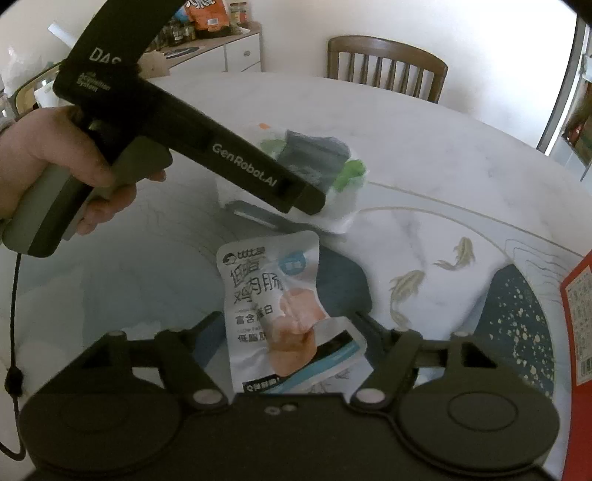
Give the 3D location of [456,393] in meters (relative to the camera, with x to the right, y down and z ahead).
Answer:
(0.039, 0.034, 0.051)

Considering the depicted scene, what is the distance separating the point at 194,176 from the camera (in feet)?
0.822

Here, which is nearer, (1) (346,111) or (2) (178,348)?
(2) (178,348)

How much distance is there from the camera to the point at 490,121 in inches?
32.94

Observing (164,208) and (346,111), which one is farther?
(346,111)

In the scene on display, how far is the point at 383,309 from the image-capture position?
169 mm

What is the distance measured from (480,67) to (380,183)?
1014mm

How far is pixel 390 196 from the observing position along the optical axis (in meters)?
0.235

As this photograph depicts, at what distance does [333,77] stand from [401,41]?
0.318 m

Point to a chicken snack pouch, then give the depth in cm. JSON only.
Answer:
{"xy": [281, 307], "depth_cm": 15.1}

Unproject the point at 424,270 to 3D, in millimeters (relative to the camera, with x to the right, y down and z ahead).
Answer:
(99, 13, 187)

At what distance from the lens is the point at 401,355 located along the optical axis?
74mm

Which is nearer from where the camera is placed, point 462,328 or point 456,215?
point 462,328

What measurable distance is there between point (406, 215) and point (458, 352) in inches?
6.73

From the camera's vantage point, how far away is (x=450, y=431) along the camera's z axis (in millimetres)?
39

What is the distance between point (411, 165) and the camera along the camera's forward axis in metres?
0.267

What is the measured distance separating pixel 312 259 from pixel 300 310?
33 mm

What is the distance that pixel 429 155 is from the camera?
284 mm
